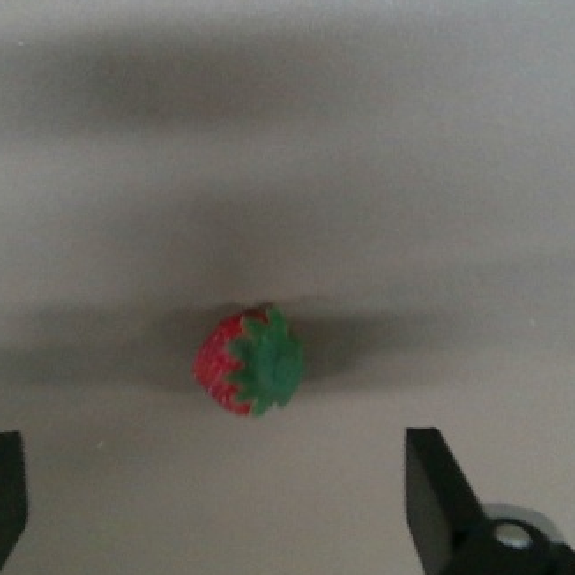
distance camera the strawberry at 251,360 Around 21 cm.
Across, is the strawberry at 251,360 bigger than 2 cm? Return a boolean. True
